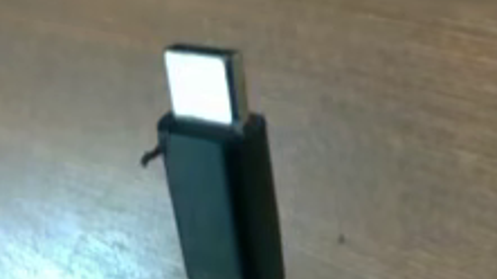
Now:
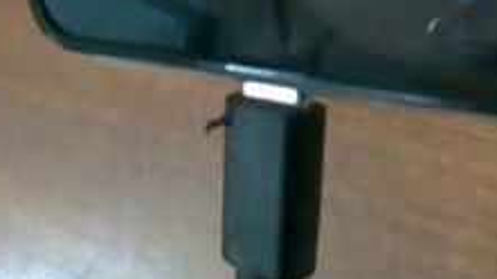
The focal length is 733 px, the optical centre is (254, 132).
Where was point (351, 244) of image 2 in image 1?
[363, 148]
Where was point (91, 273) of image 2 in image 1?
[110, 195]
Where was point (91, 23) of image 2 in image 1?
moved
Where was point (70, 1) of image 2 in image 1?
moved
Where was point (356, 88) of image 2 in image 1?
moved
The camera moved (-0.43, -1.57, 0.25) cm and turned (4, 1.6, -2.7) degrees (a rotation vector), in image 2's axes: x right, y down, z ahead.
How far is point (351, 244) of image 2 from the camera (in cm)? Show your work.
Match in image 1: (363, 148)
Lens distortion: small
With the camera's turn undone = (363, 148) rotated by (-4, -1.6, 2.7) degrees = (340, 204)
Disparity in y = 204 - 244 = -40 px
Pixels from centre = 204 - 132 = 72 px
Depth = (focal length × move down - pixels from centre × move ahead) / disparity = (733 × (-1.57) - 72 × 0.25) / (-40) = (-1150.81 - 18) / (-40) = -1168.81 / (-40) = 29.2 cm
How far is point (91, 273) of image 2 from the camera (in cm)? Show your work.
Match in image 1: (110, 195)
Lens distortion: small
With the camera's turn undone = (110, 195) rotated by (-4, -1.6, 2.7) degrees = (83, 240)
Disparity in y = 240 - 273 = -33 px
Pixels from centre = 240 - 132 = 108 px
Depth = (focal length × move down - pixels from centre × move ahead) / disparity = (733 × (-1.57) - 108 × 0.25) / (-33) = (-1150.81 - 27) / (-33) = -1177.81 / (-33) = 35.7 cm
